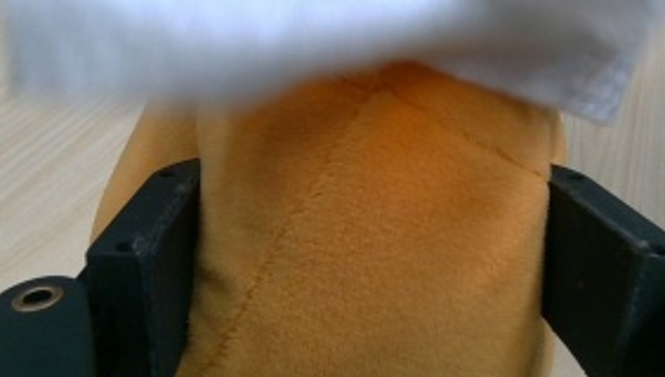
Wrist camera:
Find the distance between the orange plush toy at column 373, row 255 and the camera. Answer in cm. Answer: Depth: 7.2 cm.
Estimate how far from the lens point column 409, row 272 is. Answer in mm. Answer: Roughly 72 mm from the viewpoint.
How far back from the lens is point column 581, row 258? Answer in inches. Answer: 2.9 in, roughly.
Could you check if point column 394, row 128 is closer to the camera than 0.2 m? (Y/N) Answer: Y
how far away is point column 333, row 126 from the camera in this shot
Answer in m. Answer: 0.073 m.
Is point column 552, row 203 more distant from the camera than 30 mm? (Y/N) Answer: Y
